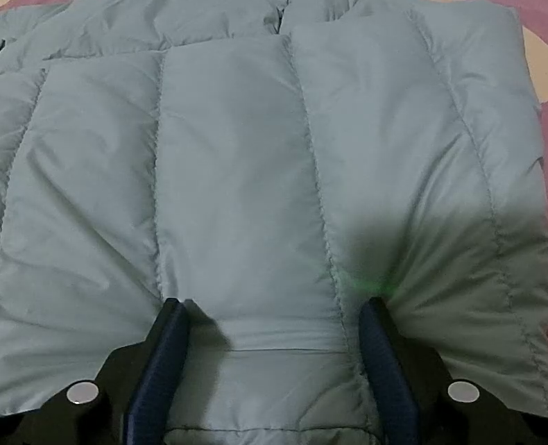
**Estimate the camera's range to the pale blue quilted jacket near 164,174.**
About 0.128m from the camera.

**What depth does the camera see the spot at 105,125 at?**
Close to 0.142m.

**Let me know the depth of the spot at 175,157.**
0.132m.

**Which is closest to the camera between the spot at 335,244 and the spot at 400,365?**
That's the spot at 400,365.

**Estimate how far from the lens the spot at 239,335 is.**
About 0.102m from the camera.

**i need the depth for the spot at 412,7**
It's 0.159m away.

